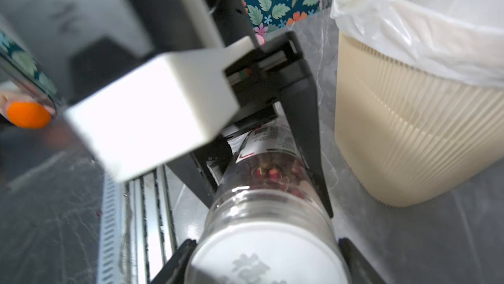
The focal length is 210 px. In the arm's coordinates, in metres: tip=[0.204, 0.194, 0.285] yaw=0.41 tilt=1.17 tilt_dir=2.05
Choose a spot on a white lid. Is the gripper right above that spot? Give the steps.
White lid: pixel (279, 275)
Where the gripper would land: (261, 250)
Offset right in the image ≈ 0.010 m
Offset up in the image ≈ -0.011 m
Image right, in the arm's axes = (cos(yaw), sin(yaw)) = (cos(0.41), sin(0.41)) = (0.917, 0.399)
Image up, in the arm's axes = (-sin(yaw), cos(yaw)) = (-0.399, 0.917)
Move = offset right · image right + offset up · image up = 0.010 · (0.917, 0.399) + (-0.011) · (-0.399, 0.917) = (0.014, -0.006) m
Goal = tip + move = (0.204, 0.194) + (0.014, -0.006) = (0.218, 0.188) m
Length of the move = √(0.014² + (-0.006)²) = 0.015 m
Lined up (within 0.02 m)? 0.015 < 0.02, so yes
